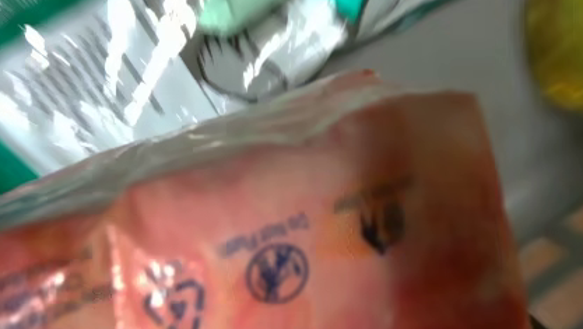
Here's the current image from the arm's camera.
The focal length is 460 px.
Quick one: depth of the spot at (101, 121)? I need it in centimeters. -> roughly 14.3 centimeters
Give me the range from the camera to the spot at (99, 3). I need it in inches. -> roughly 5.4 inches
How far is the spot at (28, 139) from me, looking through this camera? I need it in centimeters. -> roughly 14.2 centimeters
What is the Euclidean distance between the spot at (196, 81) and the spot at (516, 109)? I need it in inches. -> roughly 4.8 inches
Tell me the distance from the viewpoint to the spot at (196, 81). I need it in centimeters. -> roughly 14.3 centimeters
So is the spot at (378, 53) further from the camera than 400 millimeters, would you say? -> nope
